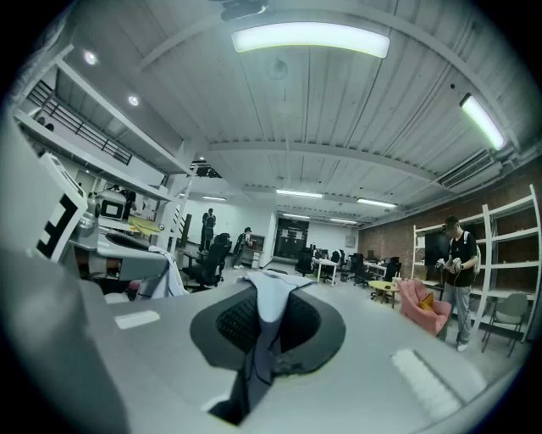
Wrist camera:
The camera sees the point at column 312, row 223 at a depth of 518.9 centimeters.
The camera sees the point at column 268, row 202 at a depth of 471.9 centimeters.
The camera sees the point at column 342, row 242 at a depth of 490.6 centimeters.
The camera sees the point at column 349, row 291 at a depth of 299.8 centimeters.
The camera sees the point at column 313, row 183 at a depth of 324.9 centimeters.
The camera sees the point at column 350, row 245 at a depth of 481.5 centimeters.
